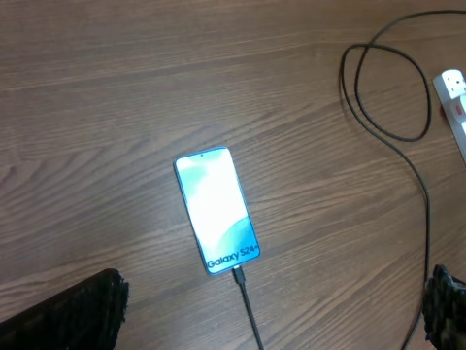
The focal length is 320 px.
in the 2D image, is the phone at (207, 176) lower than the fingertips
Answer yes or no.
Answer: no
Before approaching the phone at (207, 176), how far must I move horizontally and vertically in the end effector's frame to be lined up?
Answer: 3.8in to the left / 4.5in down
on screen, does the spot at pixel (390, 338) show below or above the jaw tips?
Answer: below
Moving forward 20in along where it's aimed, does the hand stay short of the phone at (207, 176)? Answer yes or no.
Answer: no
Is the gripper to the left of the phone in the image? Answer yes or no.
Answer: no
